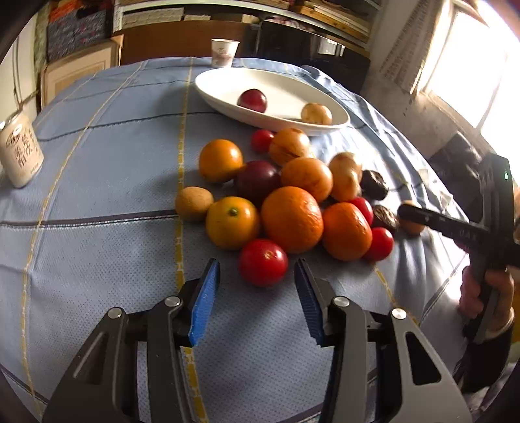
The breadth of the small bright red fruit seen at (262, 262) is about 0.028 m.
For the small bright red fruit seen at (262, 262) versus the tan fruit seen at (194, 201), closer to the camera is the small bright red fruit.
